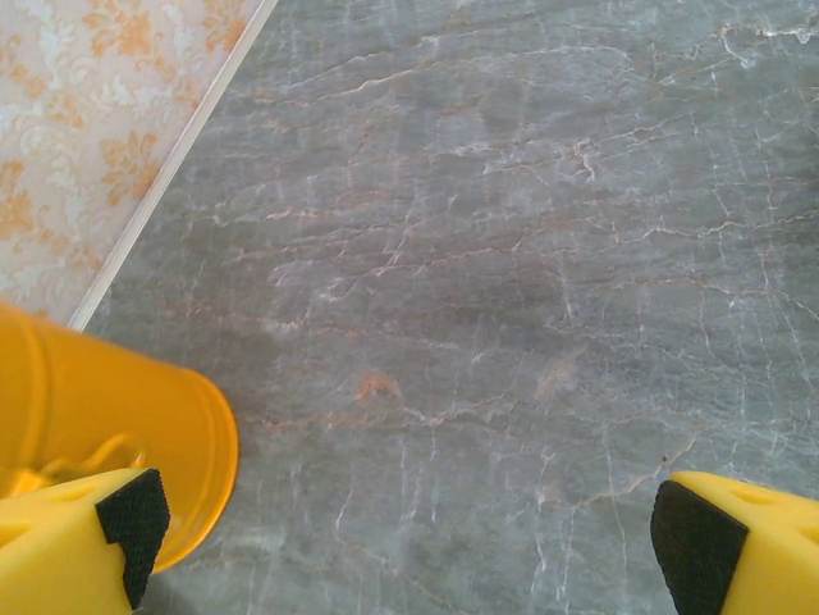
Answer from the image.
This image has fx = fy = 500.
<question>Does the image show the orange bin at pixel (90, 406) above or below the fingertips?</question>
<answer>Above</answer>
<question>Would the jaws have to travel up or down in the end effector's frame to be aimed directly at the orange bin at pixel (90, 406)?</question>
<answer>Down</answer>
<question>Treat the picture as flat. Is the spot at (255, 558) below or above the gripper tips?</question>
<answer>Below</answer>
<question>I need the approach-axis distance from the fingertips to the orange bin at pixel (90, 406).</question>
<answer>~53 mm</answer>
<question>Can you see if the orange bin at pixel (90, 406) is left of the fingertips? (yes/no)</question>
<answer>Yes</answer>
